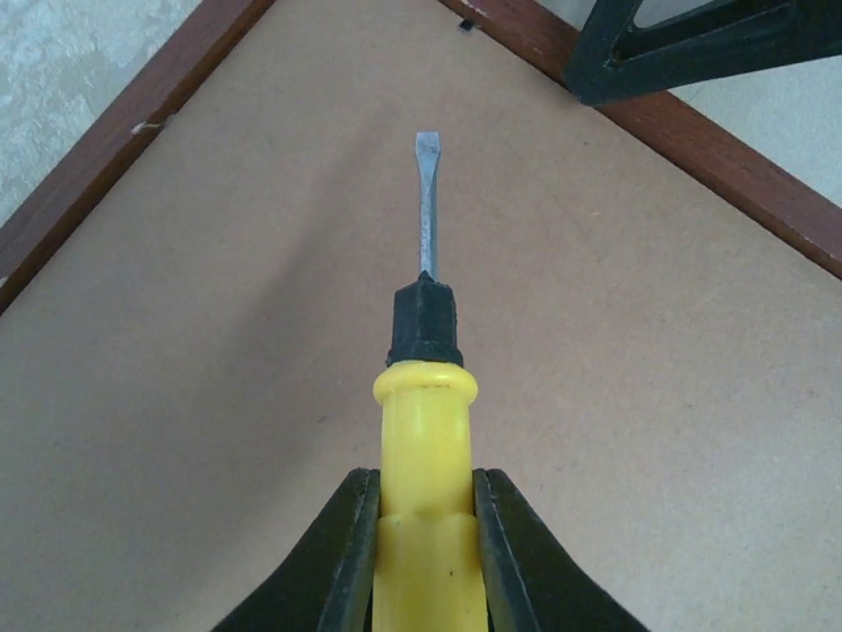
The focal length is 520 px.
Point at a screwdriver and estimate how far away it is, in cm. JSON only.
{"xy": [428, 573], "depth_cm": 6.9}
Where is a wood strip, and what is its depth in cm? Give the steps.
Position in the image: (80, 181)
Edges: (96, 121), (137, 157)
Span in the image = √((137 - 96)² + (157 - 121)²) = 55 px
True span ≈ 1.8 cm
Distance from the camera = focal length × true span / span in the image = 520 × 1.8 / 55 = 17.0 cm
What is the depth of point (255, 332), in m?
0.17
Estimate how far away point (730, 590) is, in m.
0.16
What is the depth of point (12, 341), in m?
0.18
